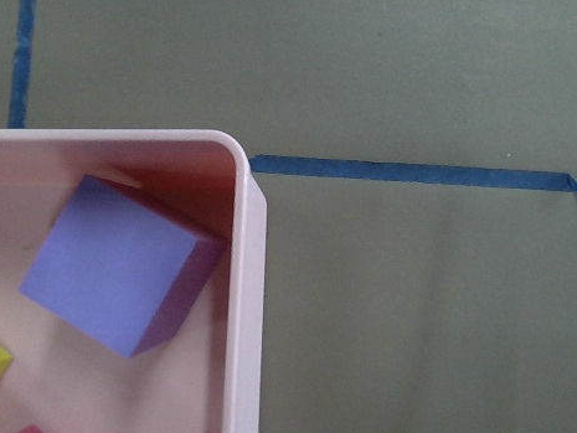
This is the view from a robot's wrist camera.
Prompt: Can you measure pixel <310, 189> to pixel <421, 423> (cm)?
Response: Around 13.8 cm.

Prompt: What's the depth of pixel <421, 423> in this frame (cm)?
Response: Around 29.9 cm.

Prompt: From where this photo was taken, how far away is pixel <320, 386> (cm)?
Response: Around 30.6 cm.

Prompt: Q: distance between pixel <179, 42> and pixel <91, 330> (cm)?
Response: Around 16.5 cm.

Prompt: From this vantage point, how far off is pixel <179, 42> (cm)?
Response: Around 32.7 cm.

